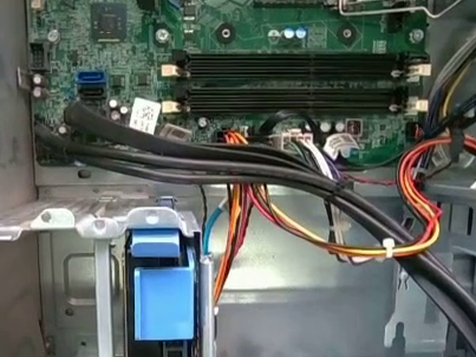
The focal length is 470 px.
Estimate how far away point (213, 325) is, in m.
0.180
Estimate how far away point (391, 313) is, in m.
0.276
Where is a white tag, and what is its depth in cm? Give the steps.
Position in the image: (144, 114)
Edge pixels: (139, 130), (148, 101)
Apparent size = √((148 - 139)² + (130 - 101)²) = 30 px
Real size ≈ 1.4 cm
Distance from the camera = focal length × real size / apparent size = 470 × 1.4 / 30 = 21.9 cm
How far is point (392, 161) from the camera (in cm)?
29.7
